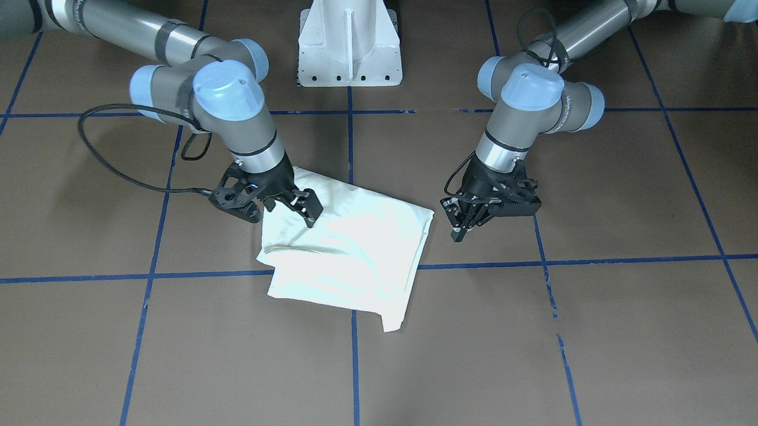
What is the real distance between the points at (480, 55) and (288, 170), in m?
0.705
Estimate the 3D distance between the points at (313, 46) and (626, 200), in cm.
84.7
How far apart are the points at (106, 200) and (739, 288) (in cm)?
134.5
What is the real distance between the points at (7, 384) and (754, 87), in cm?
181.5
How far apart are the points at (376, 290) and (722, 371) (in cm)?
68.0
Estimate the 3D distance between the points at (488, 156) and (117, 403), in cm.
75.8
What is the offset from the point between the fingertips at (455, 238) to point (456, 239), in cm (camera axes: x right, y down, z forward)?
-0.1, 0.3, -1.5
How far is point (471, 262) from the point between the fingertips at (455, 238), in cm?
9.5
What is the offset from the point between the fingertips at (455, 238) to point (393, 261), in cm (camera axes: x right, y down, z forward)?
-11.8, 4.8, 2.8
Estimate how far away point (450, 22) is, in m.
1.141
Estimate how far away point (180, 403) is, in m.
0.720
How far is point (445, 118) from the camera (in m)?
1.009
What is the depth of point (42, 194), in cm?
87.5
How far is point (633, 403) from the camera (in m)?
0.752
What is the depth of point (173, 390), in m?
0.726
